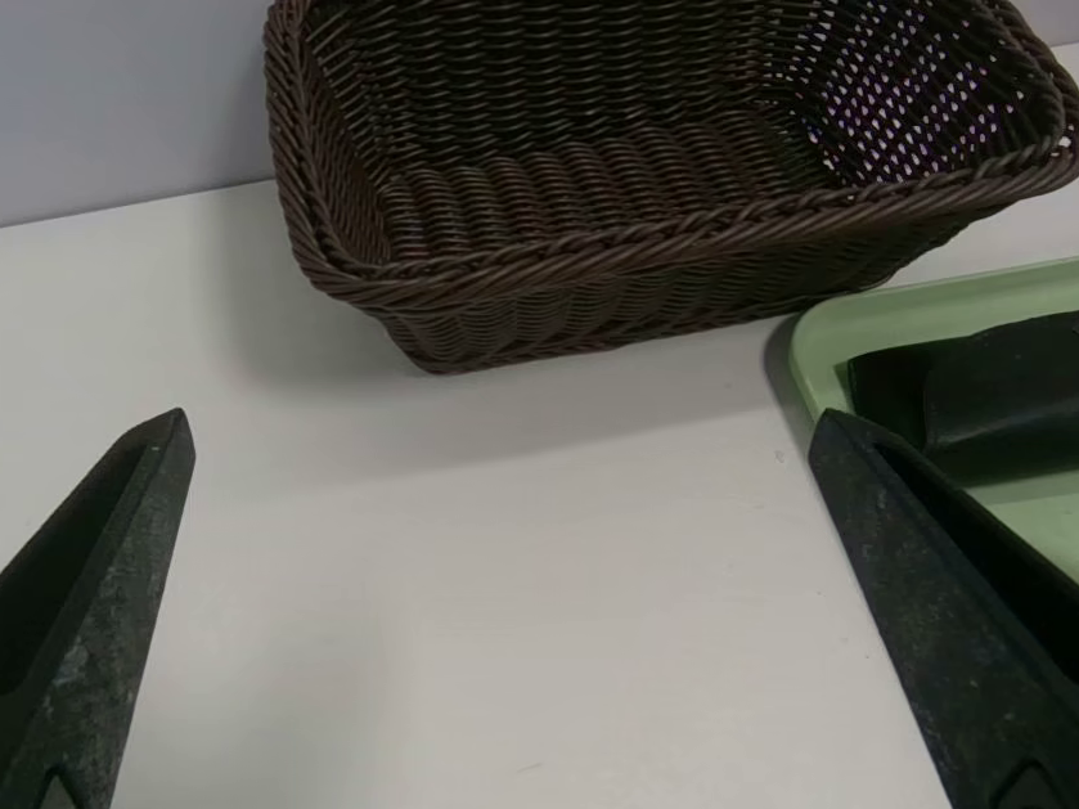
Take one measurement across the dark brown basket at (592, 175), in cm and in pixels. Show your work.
True span ~ 28.2 cm
Edge pixels: (278, 186), (1061, 186)
Apparent span = 1061 - 278 = 783 px
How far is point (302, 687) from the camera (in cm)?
31.9
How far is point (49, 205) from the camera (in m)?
0.47
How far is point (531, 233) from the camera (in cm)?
41.6
